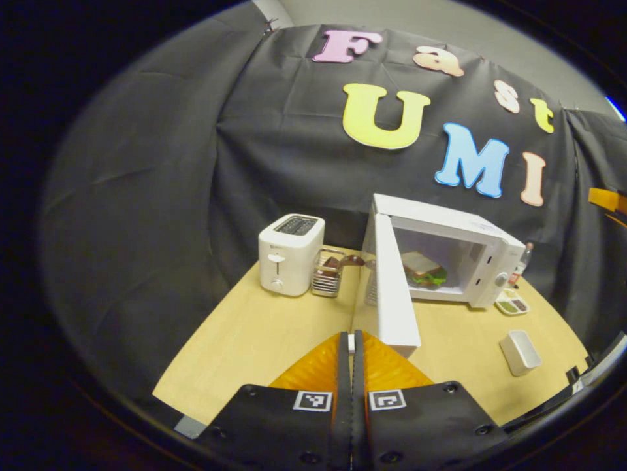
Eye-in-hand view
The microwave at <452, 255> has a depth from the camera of 61 cm.
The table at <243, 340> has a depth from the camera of 37 cm.
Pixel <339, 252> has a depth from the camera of 68 cm.
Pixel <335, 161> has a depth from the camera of 72 cm.
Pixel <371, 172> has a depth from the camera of 72 cm.
